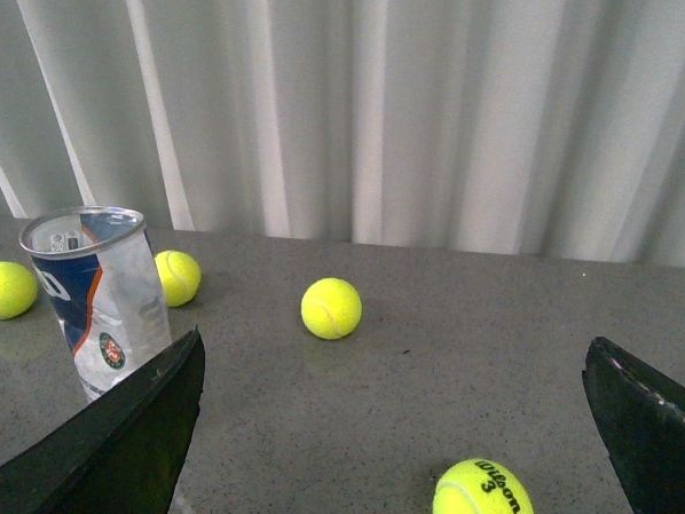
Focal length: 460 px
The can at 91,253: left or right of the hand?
left

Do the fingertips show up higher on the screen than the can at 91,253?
no

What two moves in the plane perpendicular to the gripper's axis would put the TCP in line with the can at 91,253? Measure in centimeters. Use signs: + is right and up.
[-18.6, -9.1]

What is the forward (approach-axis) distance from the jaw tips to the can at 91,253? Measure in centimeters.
19.0

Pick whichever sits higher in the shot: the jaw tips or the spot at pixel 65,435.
the jaw tips

